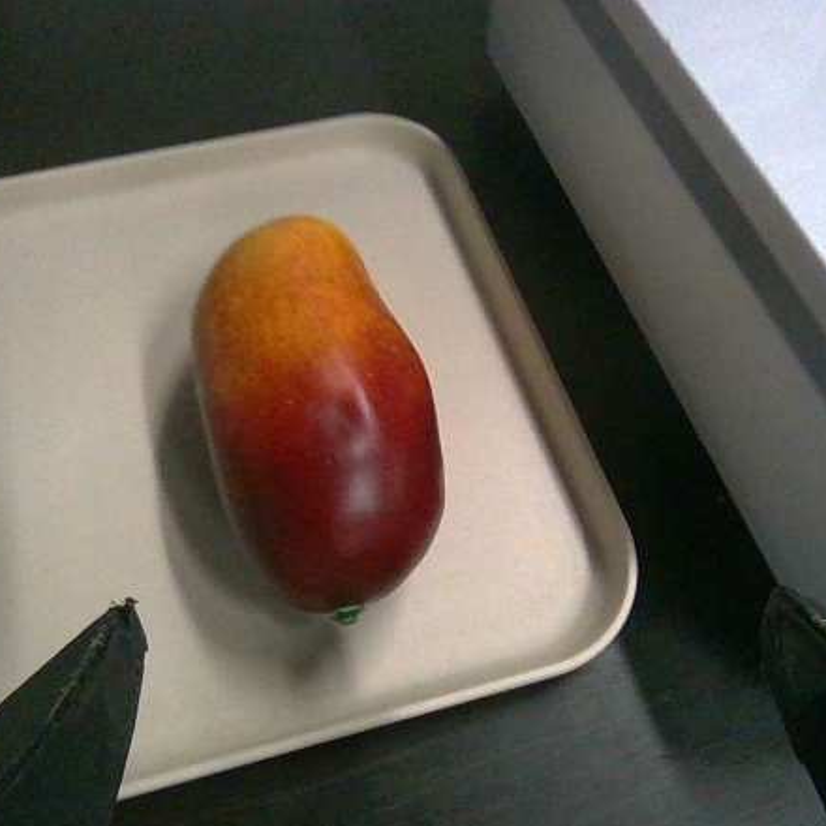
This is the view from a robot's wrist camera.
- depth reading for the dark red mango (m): 0.18
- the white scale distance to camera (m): 0.16
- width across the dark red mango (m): 0.06
